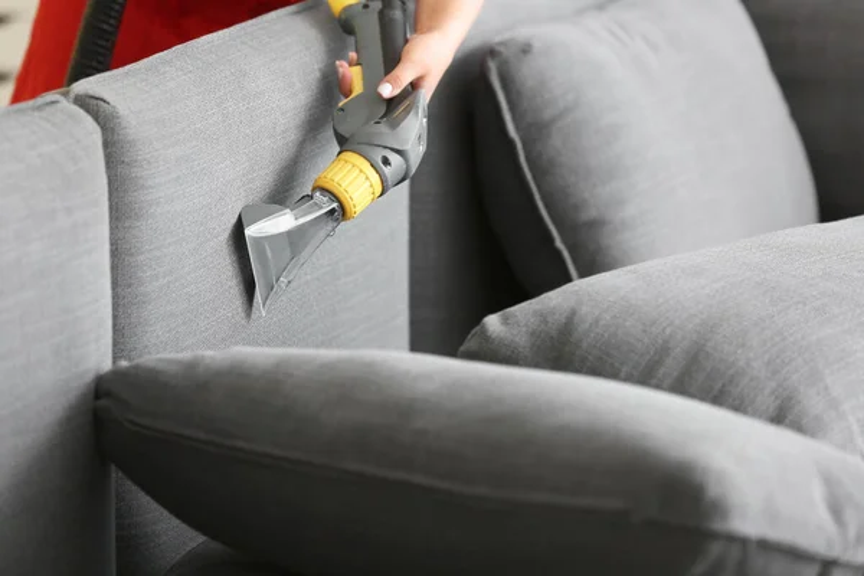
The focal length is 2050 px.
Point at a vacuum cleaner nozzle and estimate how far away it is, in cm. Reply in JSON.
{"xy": [287, 239], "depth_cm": 198.2}
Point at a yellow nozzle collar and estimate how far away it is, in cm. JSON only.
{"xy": [352, 183], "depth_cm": 198.1}
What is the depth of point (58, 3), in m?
2.430
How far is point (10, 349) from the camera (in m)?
1.679
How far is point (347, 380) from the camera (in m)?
1.641
